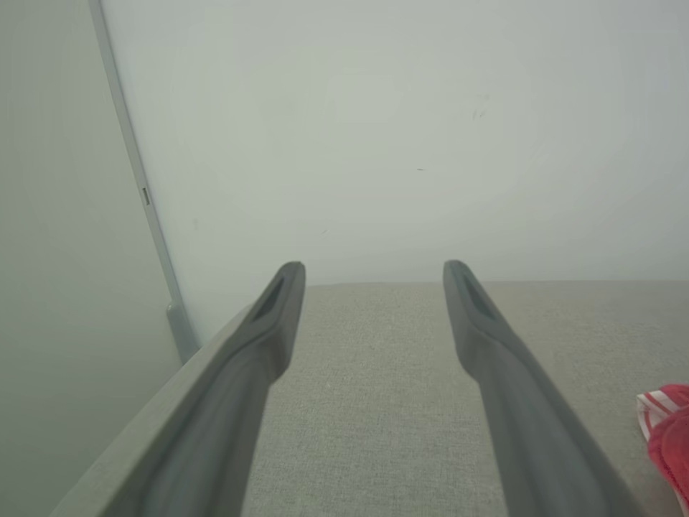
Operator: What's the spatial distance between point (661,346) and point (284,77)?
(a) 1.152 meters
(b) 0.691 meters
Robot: (b)
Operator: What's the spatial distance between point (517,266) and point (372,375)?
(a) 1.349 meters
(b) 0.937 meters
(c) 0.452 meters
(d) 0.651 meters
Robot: (c)
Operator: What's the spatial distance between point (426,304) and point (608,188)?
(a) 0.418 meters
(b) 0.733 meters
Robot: (a)
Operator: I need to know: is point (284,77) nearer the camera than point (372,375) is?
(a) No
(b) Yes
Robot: (a)
